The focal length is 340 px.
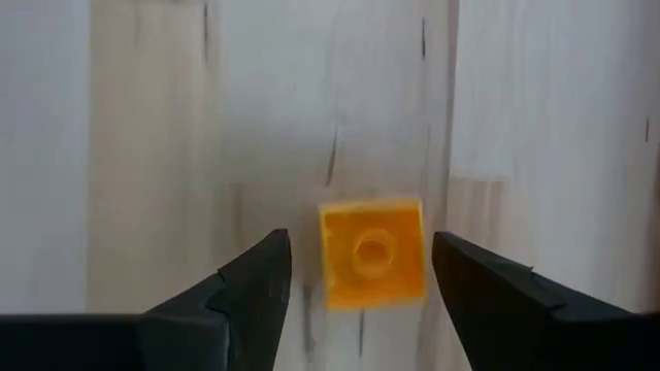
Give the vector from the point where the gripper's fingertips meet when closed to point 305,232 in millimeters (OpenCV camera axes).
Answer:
(-21, -2, 16)

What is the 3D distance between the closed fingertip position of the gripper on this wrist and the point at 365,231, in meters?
0.007

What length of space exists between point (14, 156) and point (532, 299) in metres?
0.160

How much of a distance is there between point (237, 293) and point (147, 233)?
0.236 feet

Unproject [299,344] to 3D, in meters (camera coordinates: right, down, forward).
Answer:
(-0.013, 0.060, 0.126)

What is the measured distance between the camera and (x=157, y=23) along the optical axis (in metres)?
0.118

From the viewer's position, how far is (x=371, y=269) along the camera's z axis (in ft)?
0.345

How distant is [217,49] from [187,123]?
28 mm

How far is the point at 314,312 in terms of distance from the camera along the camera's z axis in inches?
4.98

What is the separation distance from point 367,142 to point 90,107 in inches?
3.92

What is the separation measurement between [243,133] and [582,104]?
0.134 meters

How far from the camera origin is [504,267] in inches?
3.03

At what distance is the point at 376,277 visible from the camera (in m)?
0.105

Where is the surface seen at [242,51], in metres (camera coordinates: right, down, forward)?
(-0.033, -0.049, 0.121)

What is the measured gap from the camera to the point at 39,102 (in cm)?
11.5

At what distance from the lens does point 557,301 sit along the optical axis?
6.1cm

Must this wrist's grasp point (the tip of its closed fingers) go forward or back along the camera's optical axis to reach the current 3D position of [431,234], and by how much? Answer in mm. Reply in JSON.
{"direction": "forward", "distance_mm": 21}

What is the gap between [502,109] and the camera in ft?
0.430

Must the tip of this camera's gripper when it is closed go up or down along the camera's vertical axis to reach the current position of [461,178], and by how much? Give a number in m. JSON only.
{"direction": "up", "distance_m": 0.022}

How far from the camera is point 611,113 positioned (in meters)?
0.135

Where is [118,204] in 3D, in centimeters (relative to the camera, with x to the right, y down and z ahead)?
(-7.7, 0.6, 11.9)

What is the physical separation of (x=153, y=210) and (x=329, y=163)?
0.066m
